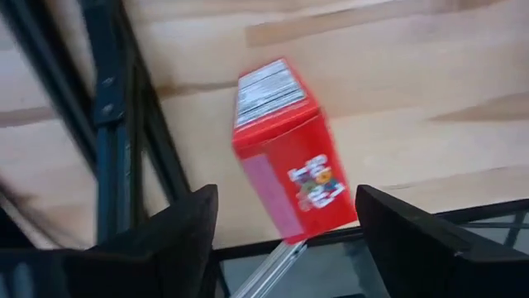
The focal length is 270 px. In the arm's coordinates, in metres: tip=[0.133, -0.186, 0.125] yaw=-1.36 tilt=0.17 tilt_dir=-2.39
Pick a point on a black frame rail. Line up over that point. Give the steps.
Black frame rail: at (116, 141)
Going straight down, the gripper lands at: (284, 173)
Offset right in the picture ~ -0.100 m
Offset up in the picture ~ -0.006 m (as if seen from straight overhead; perspective puts the point's pixel above the landing spot)
Picture right, in the arm's axes = (cos(yaw), sin(yaw)) = (cos(-1.36), sin(-1.36)) = (0.209, -0.978)
Picture up, in the arm's axes = (-sin(yaw), cos(yaw)) = (0.978, 0.209)
Move = offset right * picture right + offset up * picture up = -0.100 * (0.209, -0.978) + (-0.006) * (0.978, 0.209) = (-0.027, 0.097) m
Goal = tip + move = (0.133, -0.186) + (-0.027, 0.097) = (0.106, -0.089) m
Distance to move = sqrt((-0.027)**2 + 0.097**2) = 0.101 m
Lined up before moving (within 0.02 m)? 0.101 >= 0.02, so no
